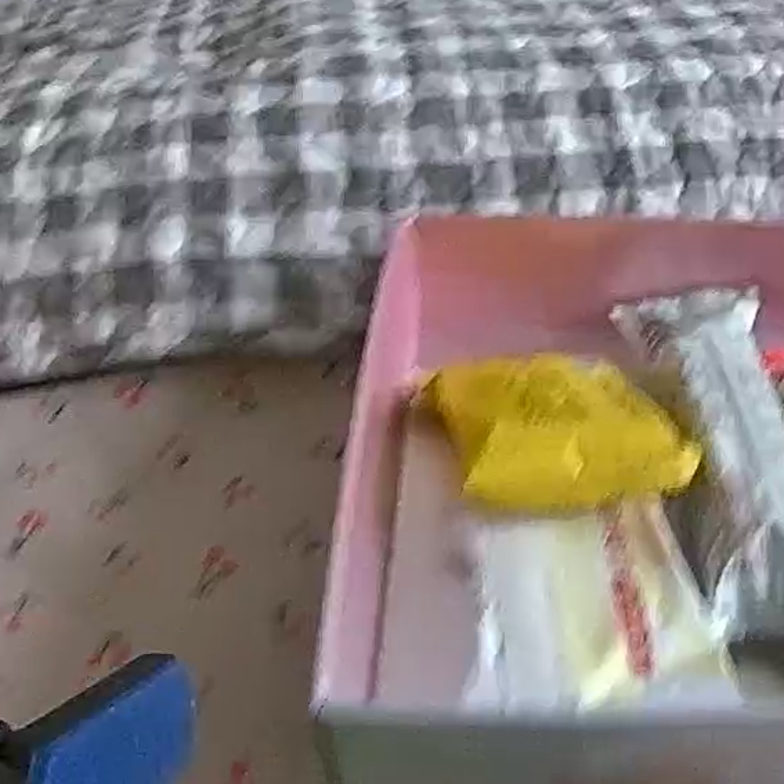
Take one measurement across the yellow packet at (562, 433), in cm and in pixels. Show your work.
True span ≈ 6.3 cm
Edge pixels: (448, 445), (677, 421)
Apparent span = √((677 - 448)² + (445 - 421)²) = 230 px
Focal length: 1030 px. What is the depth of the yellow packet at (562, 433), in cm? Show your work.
Depth = focal length · true span / apparent span = 1030 · 6.3 / 230 = 28.2 cm
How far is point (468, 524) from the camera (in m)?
0.257
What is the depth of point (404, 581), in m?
0.270
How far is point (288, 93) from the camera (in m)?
0.393
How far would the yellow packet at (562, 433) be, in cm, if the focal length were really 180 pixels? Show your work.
Depth = focal length · true span / apparent span = 180 · 6.3 / 230 = 4.9 cm
